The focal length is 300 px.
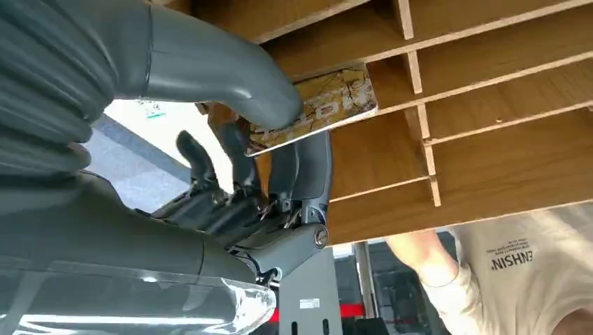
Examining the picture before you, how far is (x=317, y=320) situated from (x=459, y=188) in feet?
2.911

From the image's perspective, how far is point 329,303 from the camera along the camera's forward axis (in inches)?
38.32

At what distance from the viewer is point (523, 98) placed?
158mm

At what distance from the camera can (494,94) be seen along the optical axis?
0.165 meters

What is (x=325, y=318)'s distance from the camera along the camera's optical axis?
37.37 inches

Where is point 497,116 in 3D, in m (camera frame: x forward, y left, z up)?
(0.159, -0.106, 0.028)

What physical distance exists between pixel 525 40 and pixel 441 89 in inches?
1.74

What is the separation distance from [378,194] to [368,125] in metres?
0.049

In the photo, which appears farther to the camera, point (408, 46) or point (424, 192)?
point (424, 192)

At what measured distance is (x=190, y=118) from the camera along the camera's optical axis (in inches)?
10.17

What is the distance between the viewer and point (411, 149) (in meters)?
0.192

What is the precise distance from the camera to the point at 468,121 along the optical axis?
0.535ft

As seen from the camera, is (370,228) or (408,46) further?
(370,228)

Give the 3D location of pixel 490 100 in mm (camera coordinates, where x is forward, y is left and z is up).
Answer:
(164, -106, 38)

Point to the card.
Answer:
(322, 104)

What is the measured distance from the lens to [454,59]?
14.8 centimetres
